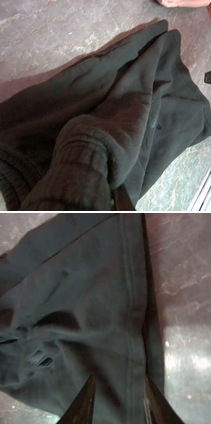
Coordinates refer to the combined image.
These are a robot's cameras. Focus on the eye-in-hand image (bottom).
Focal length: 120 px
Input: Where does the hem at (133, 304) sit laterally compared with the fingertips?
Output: right 2.0 cm
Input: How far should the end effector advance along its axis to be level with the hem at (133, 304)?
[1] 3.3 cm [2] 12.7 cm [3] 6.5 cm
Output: 3
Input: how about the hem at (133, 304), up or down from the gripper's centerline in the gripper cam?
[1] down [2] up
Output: 2
